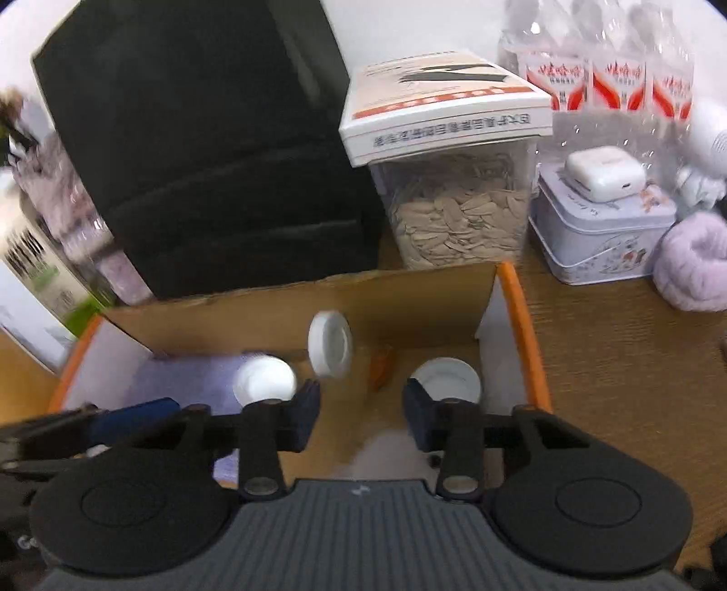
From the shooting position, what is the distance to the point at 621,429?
0.146 metres

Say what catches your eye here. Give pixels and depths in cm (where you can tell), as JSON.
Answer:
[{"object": "lilac cloth roll", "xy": [694, 263]}, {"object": "white lid", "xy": [329, 350]}, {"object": "seed jar", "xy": [458, 209], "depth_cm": 20.8}, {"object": "black paper bag", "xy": [204, 136], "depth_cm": 19.3}, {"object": "tin", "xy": [595, 236], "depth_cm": 18.6}]

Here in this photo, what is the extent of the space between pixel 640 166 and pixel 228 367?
0.343m

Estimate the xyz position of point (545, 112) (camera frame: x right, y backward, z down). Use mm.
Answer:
(80, -117, -86)

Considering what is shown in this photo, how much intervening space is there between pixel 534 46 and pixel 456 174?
15.0 centimetres

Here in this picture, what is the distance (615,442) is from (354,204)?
225mm

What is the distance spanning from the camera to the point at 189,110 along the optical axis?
0.177 metres

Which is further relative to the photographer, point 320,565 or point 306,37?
point 306,37

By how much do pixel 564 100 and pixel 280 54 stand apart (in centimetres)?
20.4

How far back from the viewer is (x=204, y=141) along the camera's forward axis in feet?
0.643

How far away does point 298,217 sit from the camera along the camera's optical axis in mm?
239

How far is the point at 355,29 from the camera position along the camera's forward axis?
21.1 cm

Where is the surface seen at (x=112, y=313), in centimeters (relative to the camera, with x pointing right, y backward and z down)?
(-22.7, -24.3, 0.7)

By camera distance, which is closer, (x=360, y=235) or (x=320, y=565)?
(x=320, y=565)

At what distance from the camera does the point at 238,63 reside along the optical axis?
15.1 centimetres

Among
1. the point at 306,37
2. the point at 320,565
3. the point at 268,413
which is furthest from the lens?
the point at 306,37

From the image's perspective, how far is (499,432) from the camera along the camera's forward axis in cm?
8.0

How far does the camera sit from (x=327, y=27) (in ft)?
0.654
